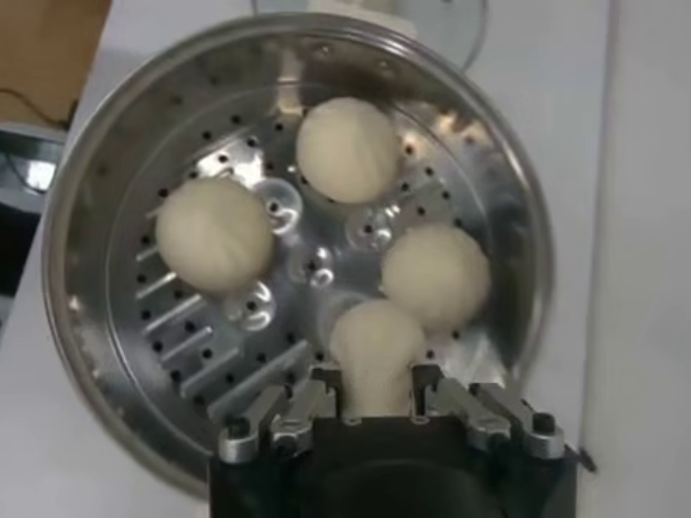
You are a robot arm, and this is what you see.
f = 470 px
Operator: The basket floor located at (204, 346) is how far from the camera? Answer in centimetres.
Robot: about 32.2 cm
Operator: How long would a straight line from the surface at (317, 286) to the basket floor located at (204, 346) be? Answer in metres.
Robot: about 0.089 m
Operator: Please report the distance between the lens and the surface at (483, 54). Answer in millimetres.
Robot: about 556 mm
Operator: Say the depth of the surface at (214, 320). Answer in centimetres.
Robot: about 32.6 cm
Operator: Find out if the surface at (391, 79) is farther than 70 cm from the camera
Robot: no
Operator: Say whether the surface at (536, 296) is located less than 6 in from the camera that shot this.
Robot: no
